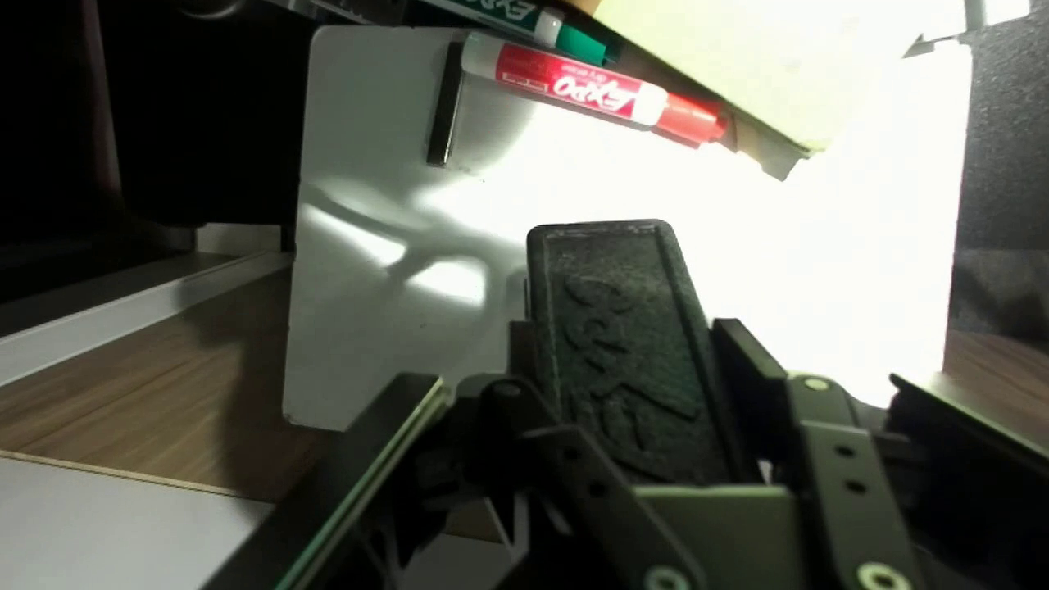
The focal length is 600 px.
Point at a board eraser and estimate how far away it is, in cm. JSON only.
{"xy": [618, 302], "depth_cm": 16.5}
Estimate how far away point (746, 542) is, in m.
0.09
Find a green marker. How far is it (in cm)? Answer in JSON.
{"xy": [581, 40], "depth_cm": 28.4}
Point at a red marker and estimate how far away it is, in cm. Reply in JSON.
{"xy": [566, 82], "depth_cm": 27.9}
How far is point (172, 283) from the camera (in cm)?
112.5
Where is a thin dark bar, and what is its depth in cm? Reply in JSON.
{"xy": [445, 107], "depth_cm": 29.8}
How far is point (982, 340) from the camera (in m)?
1.17
